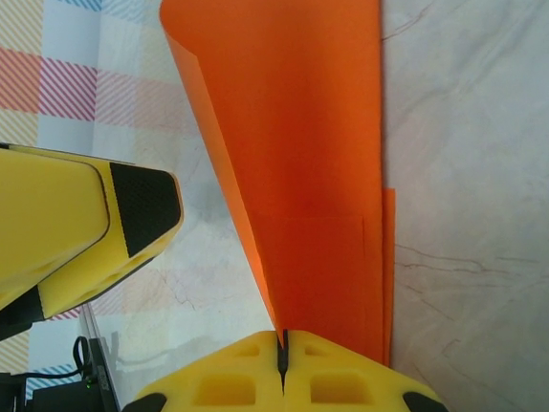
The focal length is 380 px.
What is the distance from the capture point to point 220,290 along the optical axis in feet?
0.54

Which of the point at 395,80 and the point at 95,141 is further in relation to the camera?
the point at 95,141

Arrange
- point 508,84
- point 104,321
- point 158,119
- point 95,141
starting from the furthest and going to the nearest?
point 95,141 > point 104,321 > point 158,119 > point 508,84

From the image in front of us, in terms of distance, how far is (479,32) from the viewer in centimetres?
7.1

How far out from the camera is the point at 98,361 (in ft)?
1.37

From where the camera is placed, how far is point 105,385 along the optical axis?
1.249 ft

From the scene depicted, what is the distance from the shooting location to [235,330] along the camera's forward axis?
15.2cm

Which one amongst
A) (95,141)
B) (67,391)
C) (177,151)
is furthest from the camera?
(95,141)

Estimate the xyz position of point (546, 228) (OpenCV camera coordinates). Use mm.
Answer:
(44, 4, 60)

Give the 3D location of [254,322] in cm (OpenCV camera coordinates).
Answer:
(-0.7, 4.3, 13.9)

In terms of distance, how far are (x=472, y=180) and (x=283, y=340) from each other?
0.166 ft

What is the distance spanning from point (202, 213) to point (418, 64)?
129 millimetres

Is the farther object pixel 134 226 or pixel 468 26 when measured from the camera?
pixel 134 226

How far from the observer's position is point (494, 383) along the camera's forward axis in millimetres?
66

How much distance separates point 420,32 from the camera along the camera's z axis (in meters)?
0.08

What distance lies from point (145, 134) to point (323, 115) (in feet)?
0.75

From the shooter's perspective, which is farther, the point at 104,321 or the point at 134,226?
the point at 104,321

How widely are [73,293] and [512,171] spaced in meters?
0.12

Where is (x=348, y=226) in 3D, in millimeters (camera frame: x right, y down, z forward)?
(18, 5, 91)

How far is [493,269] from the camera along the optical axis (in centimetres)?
6.7

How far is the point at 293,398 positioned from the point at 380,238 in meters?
0.04

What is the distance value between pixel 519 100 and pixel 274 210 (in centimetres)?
6.1

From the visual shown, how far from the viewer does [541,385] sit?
2.35 inches
